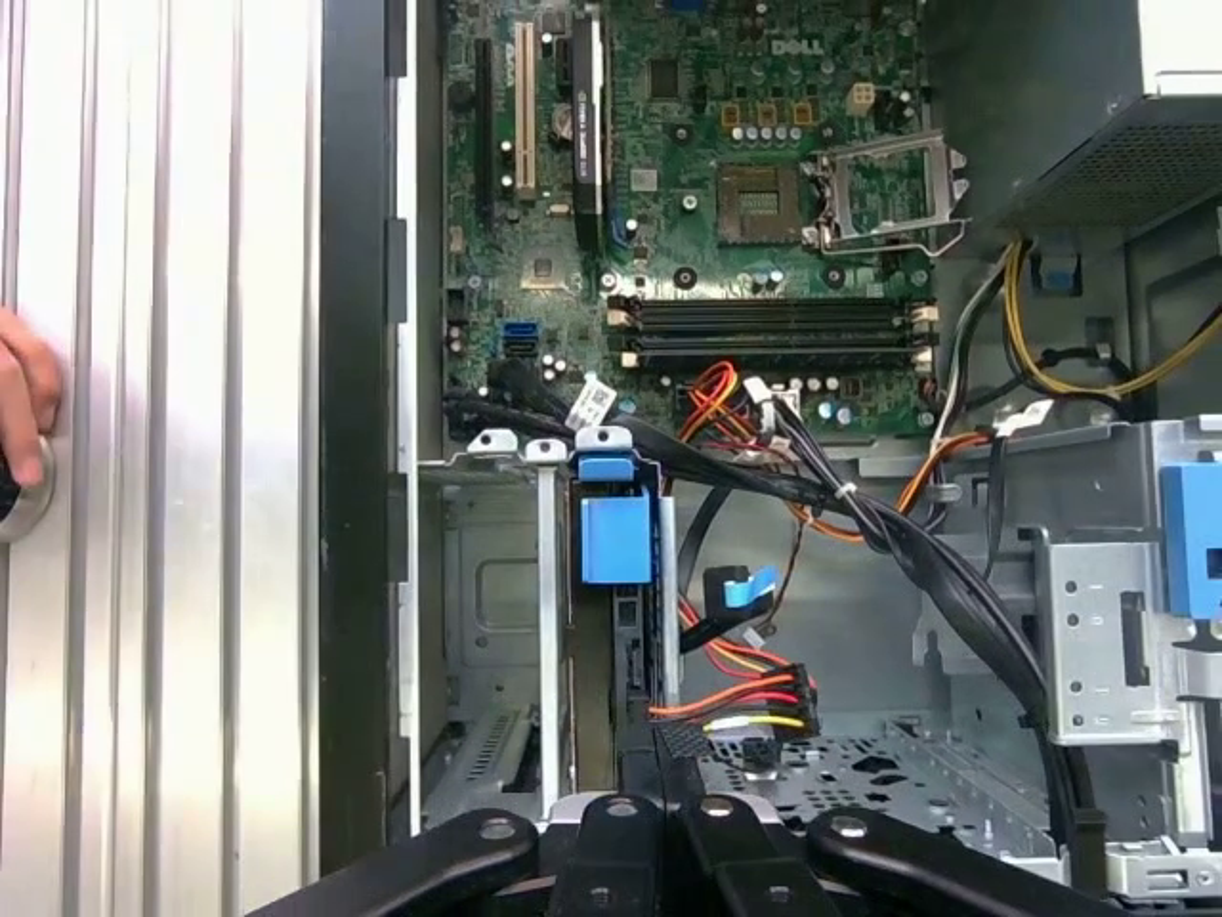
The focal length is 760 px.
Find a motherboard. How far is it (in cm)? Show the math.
Pixel: (642, 228)
Edges: (447, 218), (913, 218)
Apparent size = 913 − 447 = 466 px
True size ≈ 23.4 cm
Depth = focal length × true size ÷ apparent size = 760 × 23.4 ÷ 466 = 38.2 cm
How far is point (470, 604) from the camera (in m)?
0.38
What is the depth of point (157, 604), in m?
0.39
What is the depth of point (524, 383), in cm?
31.6
